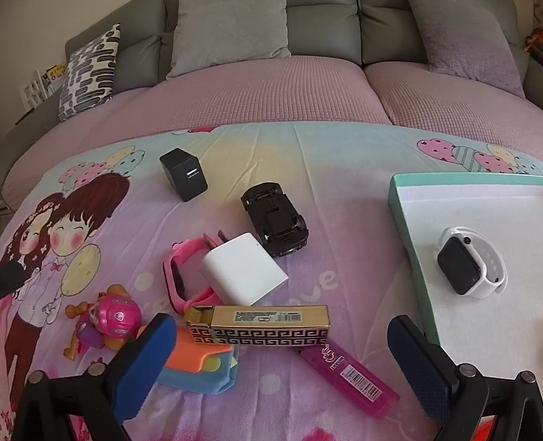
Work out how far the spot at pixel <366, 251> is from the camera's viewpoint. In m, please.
about 0.181 m
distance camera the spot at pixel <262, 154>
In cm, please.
about 28.3 cm
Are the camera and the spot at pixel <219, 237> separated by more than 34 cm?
no
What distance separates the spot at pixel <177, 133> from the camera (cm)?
about 37.3 cm
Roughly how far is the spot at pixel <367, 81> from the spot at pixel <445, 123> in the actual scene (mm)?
about 328 mm
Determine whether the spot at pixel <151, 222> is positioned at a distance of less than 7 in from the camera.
no
